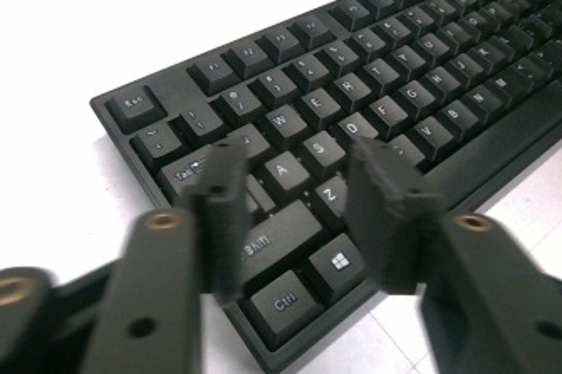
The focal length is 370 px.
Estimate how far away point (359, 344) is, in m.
0.130
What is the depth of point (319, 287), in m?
0.123
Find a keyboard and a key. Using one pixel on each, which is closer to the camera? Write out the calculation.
Keyboard: at (465, 79), depth ≈ 17.5 cm
Key: at (282, 307), depth ≈ 11.6 cm
Depths: 11.6 < 17.5
Answer: key
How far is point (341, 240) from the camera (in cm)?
12.9
